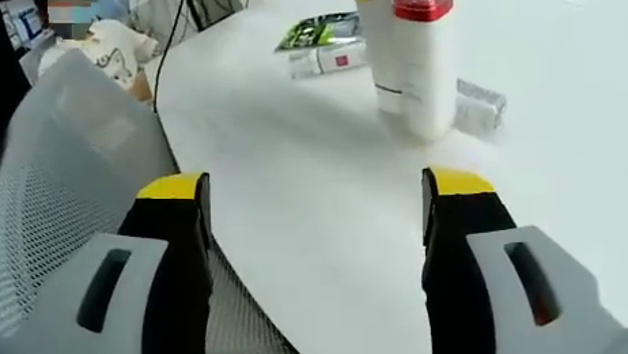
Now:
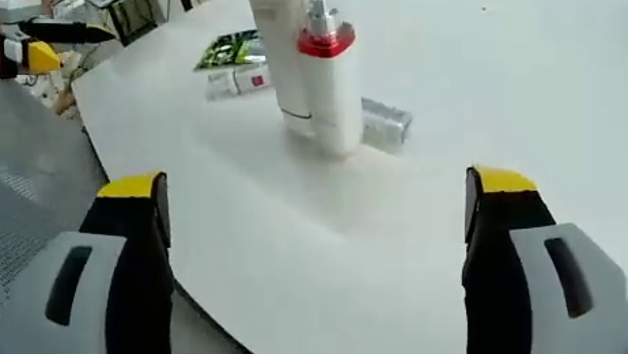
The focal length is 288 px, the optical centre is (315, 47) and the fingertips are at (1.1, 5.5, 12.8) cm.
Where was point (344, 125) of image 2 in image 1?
[438, 103]
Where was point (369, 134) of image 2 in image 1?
[461, 117]
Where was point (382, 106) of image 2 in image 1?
[476, 88]
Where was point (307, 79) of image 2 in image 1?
[402, 48]
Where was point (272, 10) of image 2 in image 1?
out of view
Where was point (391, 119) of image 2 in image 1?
[485, 102]
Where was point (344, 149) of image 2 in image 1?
[435, 131]
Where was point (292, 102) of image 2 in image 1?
[385, 74]
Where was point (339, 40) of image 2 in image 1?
[437, 4]
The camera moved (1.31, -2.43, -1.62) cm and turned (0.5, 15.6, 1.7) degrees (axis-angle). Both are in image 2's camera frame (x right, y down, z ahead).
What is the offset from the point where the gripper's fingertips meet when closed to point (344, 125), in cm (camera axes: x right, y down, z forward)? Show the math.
Match in image 1: (438, 103)
Lens distortion: small
Corrected for the turn = (438, 103) rotated by (-0.5, -15.6, -1.7) degrees = (355, 99)
Shift in y = 99 - 125 = -26 px
Pixels from centre = 99 - 47 = 52 px
Depth = (focal length × move down - pixels from centre × move ahead) / shift = (288 × (-2.43) - 52 × (-1.62)) / (-26) = (-699.84 - (-84.24)) / (-26) = -615.6 / (-26) = 23.7 cm
Right of the camera ≈ 2.5 cm
Down from the camera ≈ 6.7 cm
Offset = (right, down, depth) - fingertips = (2.5, 6.7, 23.7) - (1.1, 5.5, 12.8) = (1.4, 1.2, 10.9) cm
If I closed now, would that point be between the fingertips? no
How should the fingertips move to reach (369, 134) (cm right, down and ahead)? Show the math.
Match in image 1: (461, 117)
Lens distortion: too large to triangulate
Depth by eye ≈ 28.9 cm
Right of the camera ≈ 5.6 cm
Down from the camera ≈ 9.1 cm
Offset = (right, down, depth) - fingertips = (5.6, 9.1, 28.9) - (1.1, 5.5, 12.8) = (4.5, 3.6, 16.1) cm
If I closed now, would that point be between the fingertips? no
